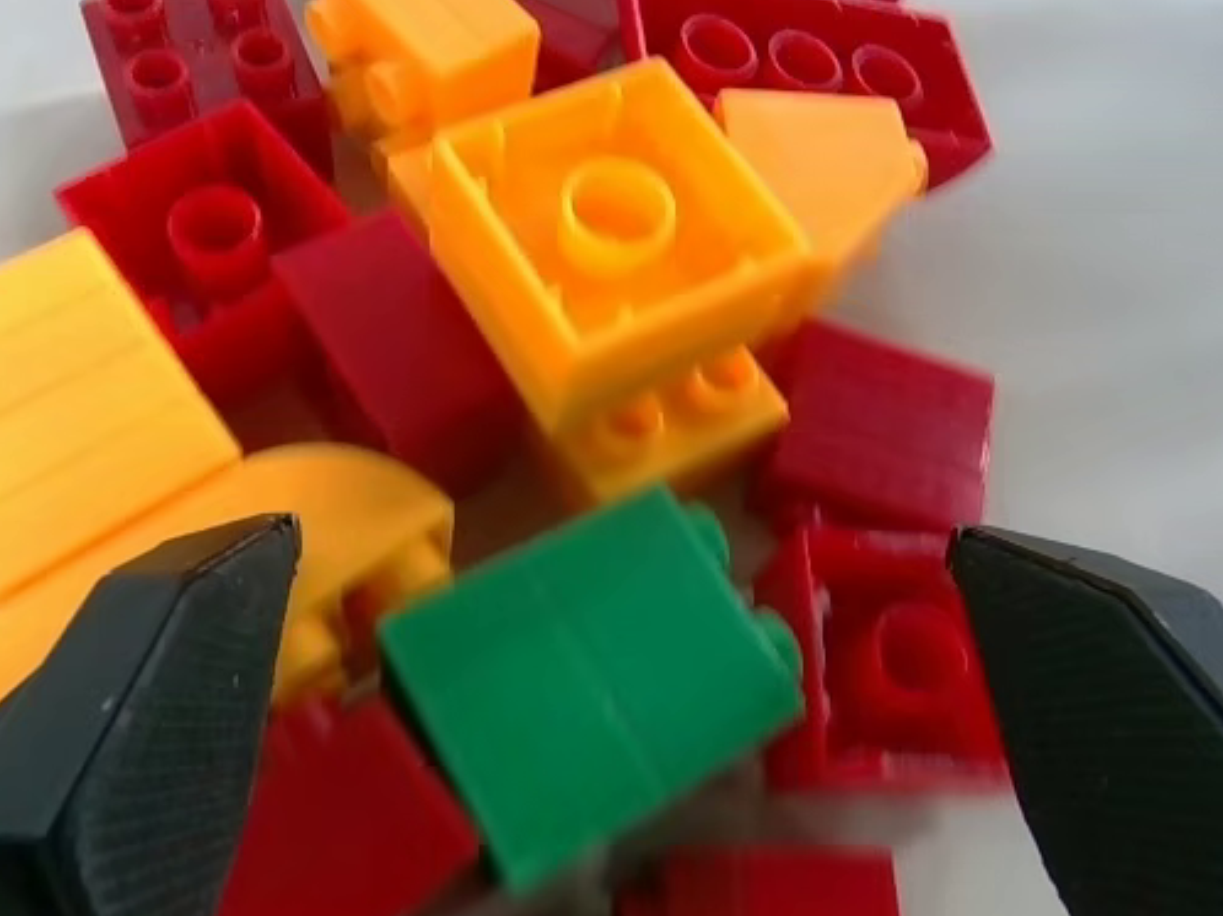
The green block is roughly 39 millimeters across.
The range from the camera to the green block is 106 millimeters.
